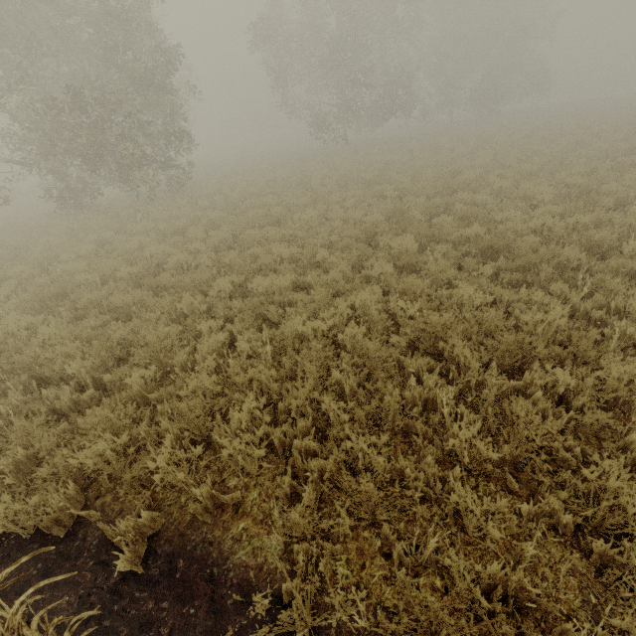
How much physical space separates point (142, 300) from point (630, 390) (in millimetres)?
8966

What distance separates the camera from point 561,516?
8.98ft

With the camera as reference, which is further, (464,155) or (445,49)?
(445,49)

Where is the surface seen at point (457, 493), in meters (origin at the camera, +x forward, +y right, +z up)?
(2.82, 1.24, -1.55)

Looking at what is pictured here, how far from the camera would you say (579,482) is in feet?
9.45

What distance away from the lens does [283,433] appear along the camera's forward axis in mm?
3918

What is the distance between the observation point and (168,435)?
12.8ft

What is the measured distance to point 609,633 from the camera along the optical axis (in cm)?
230

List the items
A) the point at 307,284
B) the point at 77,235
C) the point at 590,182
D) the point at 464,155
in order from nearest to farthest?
the point at 307,284 → the point at 590,182 → the point at 77,235 → the point at 464,155

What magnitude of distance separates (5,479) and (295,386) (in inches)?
148

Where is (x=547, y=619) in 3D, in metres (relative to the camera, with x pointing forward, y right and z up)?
(2.40, 1.73, -2.28)

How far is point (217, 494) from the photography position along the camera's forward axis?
3352mm

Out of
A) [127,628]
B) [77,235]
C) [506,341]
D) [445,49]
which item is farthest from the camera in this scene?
[445,49]

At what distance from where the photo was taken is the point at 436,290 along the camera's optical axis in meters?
6.57

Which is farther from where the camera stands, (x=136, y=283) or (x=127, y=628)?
(x=136, y=283)

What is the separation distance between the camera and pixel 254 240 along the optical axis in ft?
32.1

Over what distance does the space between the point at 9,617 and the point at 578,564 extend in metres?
3.96

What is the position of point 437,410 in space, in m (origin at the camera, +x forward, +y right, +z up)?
(4.13, 1.55, -1.21)

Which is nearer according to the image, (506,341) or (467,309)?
(506,341)

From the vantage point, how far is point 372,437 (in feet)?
11.0
